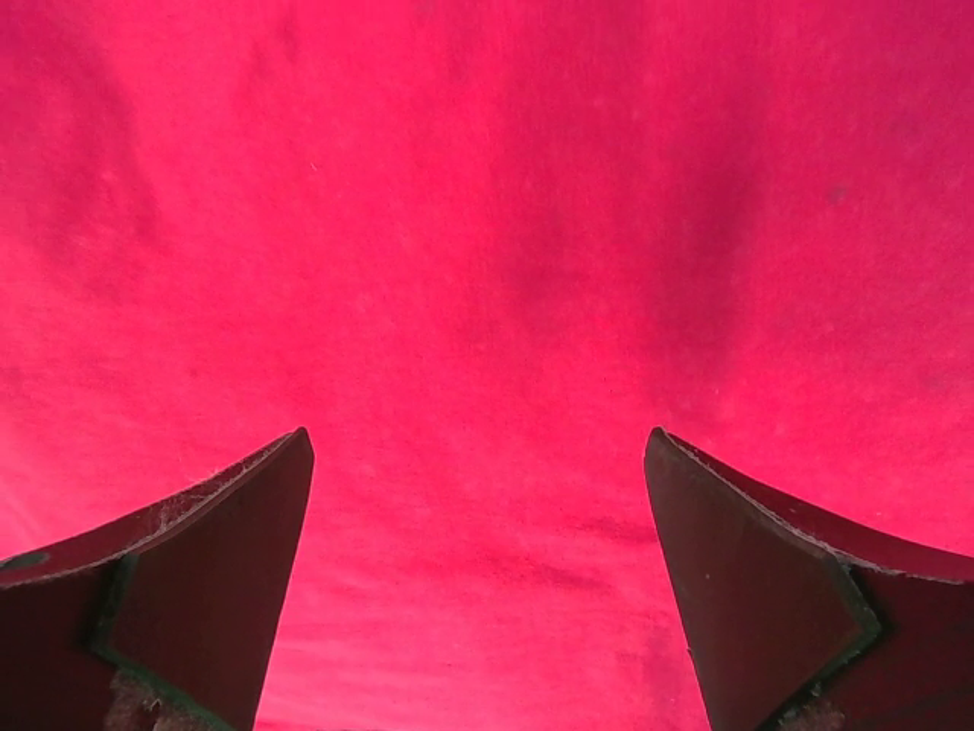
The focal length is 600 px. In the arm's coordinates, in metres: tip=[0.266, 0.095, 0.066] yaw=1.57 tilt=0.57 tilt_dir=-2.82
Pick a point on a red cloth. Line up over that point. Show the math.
Red cloth: at (475, 239)
Going straight down, the gripper lands at: (511, 375)
Gap right in the picture ≈ -0.011 m
Gap up in the picture ≈ 0.045 m
Picture right, in the arm's axes = (cos(yaw), sin(yaw)) = (cos(1.57), sin(1.57)) = (0.001, 1.000)
Picture up, in the arm's axes = (-sin(yaw), cos(yaw)) = (-1.000, 0.001)
Move = gap right × picture right + gap up × picture up = -0.011 × (0.001, 1.000) + 0.045 × (-1.000, 0.001) = (-0.045, -0.011) m
Target = tip + move = (0.266, 0.095) + (-0.045, -0.011) = (0.221, 0.084) m
Length of the move = √((-0.045)² + (-0.011)²) = 0.046 m
Lined up to begin with (within 0.02 m)? 0.046 ≥ 0.02, so no
